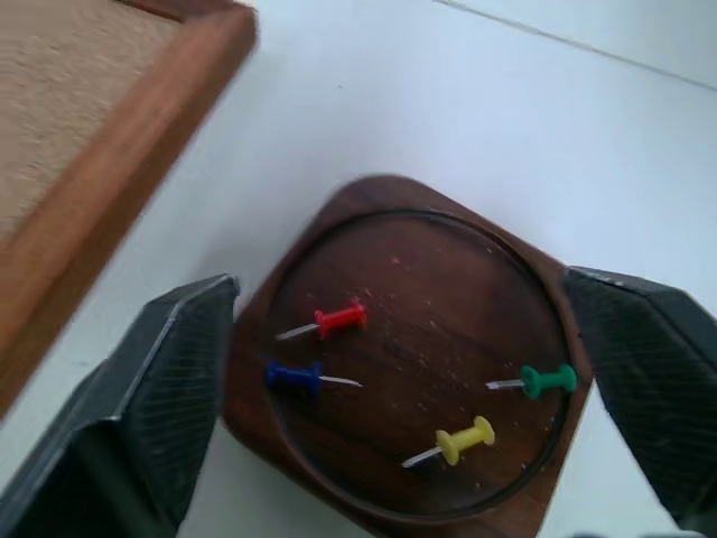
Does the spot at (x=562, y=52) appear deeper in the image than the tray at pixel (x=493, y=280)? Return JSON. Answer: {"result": true}
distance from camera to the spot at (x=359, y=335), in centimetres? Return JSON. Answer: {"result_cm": 13.2}
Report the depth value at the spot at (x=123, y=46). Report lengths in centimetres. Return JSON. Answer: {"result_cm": 16.0}
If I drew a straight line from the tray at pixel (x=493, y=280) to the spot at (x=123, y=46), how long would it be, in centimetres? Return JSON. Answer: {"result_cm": 15.6}
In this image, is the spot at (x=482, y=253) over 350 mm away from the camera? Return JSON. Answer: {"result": false}
